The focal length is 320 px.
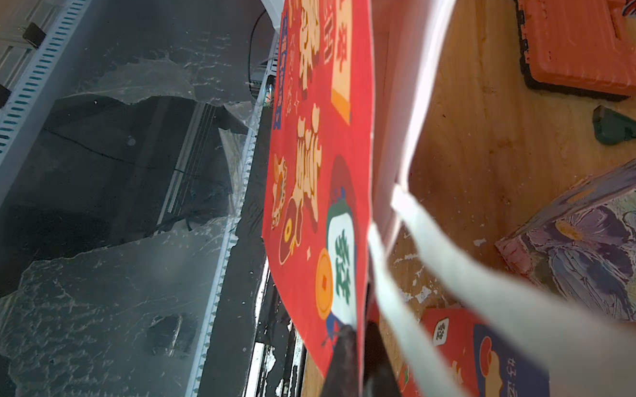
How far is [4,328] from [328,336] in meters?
0.521

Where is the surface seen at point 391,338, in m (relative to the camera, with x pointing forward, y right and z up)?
(0.341, 0.078, -0.131)

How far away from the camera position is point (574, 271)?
33.4cm

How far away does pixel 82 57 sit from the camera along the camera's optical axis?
1.858 feet

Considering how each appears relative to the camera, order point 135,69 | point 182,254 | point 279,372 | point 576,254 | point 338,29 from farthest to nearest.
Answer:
point 135,69 > point 182,254 > point 279,372 > point 576,254 > point 338,29

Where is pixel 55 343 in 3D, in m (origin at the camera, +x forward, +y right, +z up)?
(0.449, -0.307, -0.157)

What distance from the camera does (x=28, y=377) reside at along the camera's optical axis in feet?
1.445

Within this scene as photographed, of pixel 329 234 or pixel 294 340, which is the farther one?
pixel 294 340

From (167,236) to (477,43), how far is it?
608 millimetres

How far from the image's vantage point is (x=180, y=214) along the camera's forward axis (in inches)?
19.17

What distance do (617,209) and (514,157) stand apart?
0.264 metres

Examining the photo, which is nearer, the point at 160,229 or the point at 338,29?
the point at 338,29

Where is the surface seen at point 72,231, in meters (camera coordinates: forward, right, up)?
(0.486, -0.324, -0.036)

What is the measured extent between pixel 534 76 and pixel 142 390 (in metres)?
0.706

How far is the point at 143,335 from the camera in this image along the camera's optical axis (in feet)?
1.466

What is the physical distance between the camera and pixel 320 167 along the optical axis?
4.38 inches

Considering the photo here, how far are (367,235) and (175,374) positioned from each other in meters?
0.437

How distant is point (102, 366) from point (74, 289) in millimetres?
98

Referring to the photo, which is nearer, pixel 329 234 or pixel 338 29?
pixel 338 29

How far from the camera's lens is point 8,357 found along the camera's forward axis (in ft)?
1.468

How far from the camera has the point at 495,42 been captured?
0.559m

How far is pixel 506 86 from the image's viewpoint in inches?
20.87

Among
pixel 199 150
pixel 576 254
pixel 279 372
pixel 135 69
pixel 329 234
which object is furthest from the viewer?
pixel 135 69
